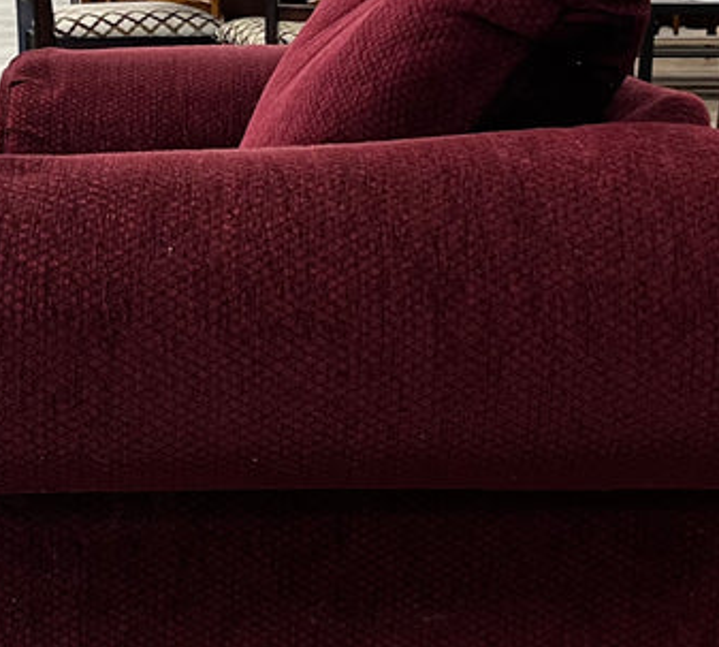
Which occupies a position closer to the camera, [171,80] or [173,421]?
[173,421]

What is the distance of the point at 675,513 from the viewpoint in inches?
48.9

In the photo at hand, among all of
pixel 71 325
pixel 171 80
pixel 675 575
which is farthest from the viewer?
pixel 171 80

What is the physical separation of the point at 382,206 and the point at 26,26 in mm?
3527

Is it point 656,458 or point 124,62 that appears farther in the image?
point 124,62

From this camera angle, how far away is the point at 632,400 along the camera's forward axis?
111 cm

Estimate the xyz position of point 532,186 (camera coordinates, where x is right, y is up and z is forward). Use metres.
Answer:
(0.12, 0.10, 1.13)

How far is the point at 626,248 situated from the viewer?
1.10 meters

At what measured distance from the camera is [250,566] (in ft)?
3.98

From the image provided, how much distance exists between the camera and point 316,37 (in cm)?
182

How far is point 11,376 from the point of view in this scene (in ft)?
3.45

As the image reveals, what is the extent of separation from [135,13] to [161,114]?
265 cm

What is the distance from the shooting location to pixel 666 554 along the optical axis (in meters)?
1.25

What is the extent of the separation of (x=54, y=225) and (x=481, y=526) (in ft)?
1.34

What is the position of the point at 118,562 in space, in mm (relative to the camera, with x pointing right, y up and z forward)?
(-186, -185, 1203)

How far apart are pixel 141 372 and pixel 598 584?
0.42m

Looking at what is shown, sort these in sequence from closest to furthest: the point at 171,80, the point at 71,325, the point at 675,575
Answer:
the point at 71,325, the point at 675,575, the point at 171,80

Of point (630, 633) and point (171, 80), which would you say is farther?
point (171, 80)

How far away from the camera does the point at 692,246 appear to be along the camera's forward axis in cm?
111

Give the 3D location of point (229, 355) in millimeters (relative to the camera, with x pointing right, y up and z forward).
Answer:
(-89, -22, 1070)

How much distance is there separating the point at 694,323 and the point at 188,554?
1.37ft

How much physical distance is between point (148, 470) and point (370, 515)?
20cm

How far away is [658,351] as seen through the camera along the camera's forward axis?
111 cm
